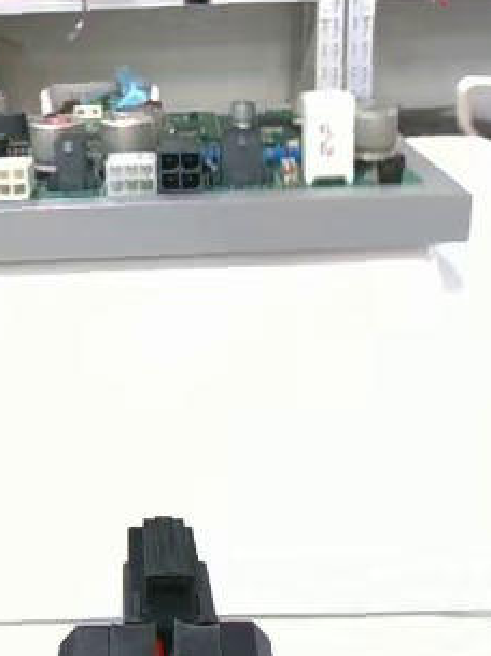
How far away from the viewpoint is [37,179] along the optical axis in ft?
0.841

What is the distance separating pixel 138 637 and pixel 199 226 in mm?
141

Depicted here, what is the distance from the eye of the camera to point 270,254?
239 mm

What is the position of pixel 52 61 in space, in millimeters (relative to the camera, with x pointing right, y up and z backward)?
(-615, 854, -2610)

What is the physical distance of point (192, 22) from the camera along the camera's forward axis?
2.632 metres

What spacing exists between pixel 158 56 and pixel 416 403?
2593 millimetres

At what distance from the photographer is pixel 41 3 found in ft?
7.474

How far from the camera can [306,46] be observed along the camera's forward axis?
254.1 cm

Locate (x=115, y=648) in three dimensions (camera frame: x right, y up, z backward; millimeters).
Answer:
(-16, -38, -103)

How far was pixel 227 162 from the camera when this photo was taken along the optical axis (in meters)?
0.241

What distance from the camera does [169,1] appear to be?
2.338m

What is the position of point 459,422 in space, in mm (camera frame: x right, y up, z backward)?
(62, -27, -255)

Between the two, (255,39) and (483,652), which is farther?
(255,39)

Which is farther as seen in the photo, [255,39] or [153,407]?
[255,39]

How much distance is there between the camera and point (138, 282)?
0.785ft

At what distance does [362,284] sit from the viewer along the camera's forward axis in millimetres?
242

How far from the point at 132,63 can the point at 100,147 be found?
2.546 metres

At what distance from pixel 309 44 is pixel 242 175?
2408 millimetres

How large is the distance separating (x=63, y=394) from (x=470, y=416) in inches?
4.70

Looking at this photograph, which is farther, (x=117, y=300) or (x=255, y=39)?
(x=255, y=39)

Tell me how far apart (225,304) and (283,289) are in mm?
17
